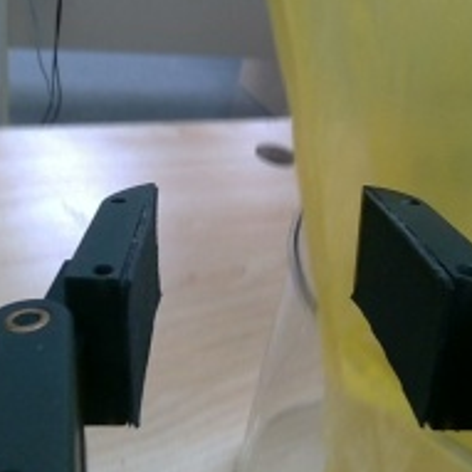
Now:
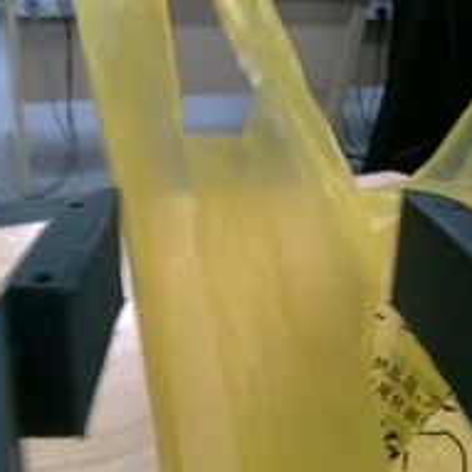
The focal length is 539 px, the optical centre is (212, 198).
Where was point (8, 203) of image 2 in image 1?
out of view
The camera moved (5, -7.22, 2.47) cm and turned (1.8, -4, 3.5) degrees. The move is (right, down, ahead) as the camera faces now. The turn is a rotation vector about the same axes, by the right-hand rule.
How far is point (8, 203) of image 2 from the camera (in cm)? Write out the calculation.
Same point in image 1: out of view, so can't triangulate
Depth ≈ 171.4 cm
